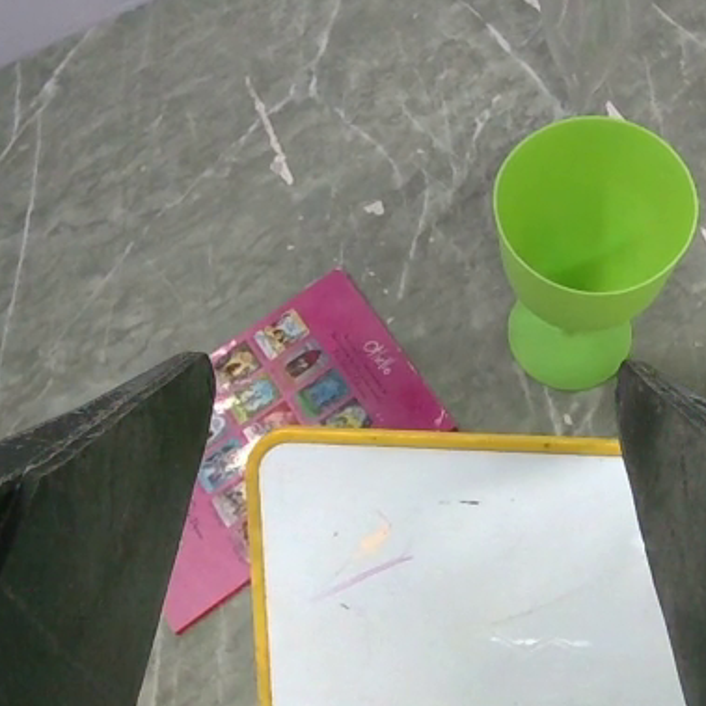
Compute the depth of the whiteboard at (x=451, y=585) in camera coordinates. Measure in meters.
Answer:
0.307m
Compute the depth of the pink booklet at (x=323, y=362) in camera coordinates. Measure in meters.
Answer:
0.456m
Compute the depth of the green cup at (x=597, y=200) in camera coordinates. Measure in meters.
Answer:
0.360m
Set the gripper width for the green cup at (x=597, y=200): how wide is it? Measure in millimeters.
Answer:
78mm
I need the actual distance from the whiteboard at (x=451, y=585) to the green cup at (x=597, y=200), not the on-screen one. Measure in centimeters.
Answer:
19.2cm
